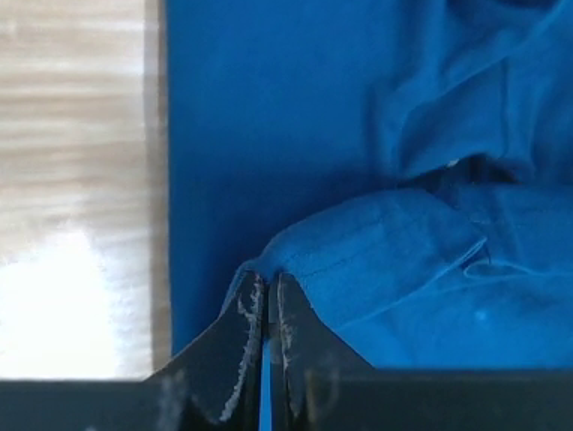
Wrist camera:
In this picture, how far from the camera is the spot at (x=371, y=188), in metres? It's roughly 0.226 metres from the lens.
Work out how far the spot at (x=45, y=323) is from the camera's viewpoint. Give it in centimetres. Its depth is about 20.2 centimetres.
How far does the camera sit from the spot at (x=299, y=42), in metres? It's roughly 0.207 metres from the lens.
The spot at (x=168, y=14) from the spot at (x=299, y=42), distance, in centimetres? About 4.6 centimetres, straight-line.
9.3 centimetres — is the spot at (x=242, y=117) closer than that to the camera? No
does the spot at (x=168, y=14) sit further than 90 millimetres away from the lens Yes
